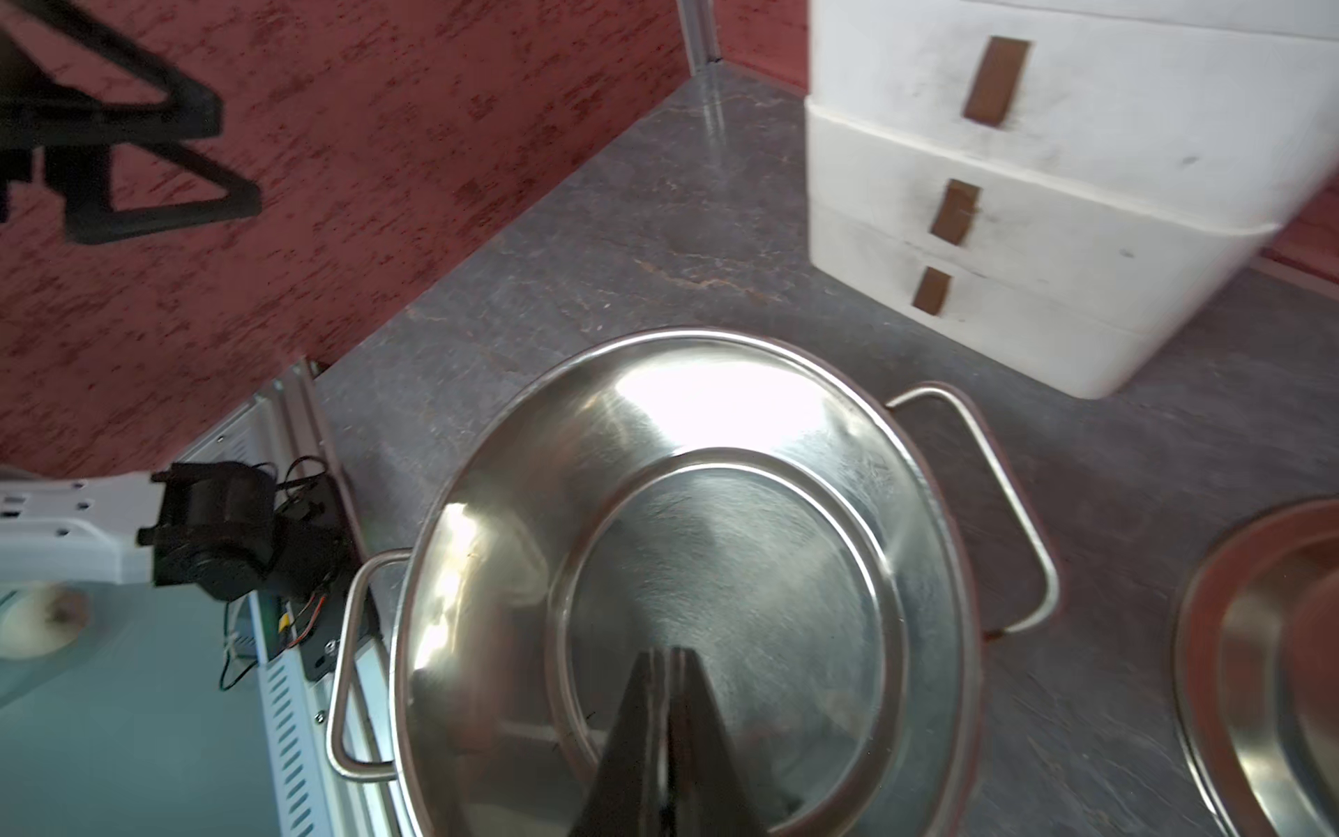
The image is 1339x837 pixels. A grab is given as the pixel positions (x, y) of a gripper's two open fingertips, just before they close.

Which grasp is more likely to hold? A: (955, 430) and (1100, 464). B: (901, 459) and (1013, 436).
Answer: B

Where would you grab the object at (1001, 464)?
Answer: [[905, 460], [1044, 501]]

